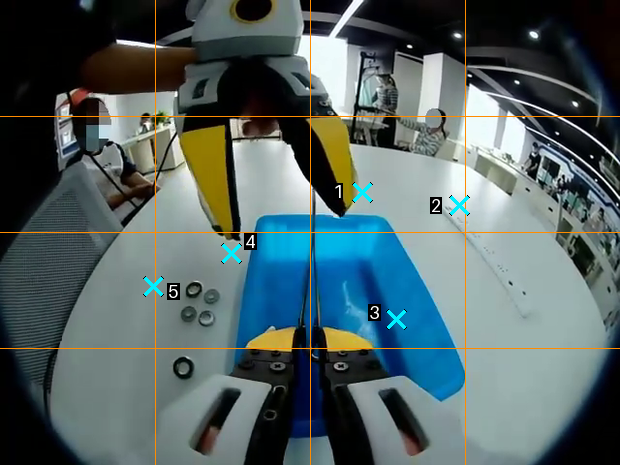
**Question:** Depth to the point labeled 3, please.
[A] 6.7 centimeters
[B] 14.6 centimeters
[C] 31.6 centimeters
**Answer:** B

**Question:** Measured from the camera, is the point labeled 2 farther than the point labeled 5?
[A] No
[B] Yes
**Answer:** B

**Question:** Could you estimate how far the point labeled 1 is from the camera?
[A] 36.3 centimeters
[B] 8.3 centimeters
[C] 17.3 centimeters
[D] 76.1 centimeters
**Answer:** A

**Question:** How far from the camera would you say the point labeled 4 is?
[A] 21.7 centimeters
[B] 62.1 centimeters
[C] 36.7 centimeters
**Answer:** A

